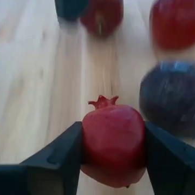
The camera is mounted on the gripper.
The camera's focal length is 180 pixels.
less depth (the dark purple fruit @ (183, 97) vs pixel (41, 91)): the dark purple fruit @ (183, 97)
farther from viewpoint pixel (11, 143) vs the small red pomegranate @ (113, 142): pixel (11, 143)
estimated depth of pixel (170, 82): 12.5cm
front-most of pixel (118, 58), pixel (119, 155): pixel (119, 155)
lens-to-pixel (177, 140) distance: 7.8cm
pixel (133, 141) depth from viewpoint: 8.9cm
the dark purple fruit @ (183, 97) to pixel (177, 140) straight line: 5.1cm
